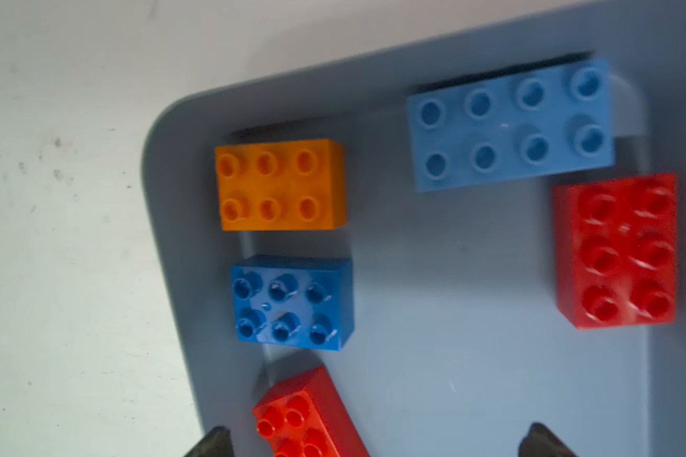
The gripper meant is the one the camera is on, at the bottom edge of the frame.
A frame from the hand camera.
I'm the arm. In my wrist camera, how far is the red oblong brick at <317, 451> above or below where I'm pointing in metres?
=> down 0.058
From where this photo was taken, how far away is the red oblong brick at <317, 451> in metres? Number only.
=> 0.155
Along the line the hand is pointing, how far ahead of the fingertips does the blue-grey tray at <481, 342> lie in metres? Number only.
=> 0.057
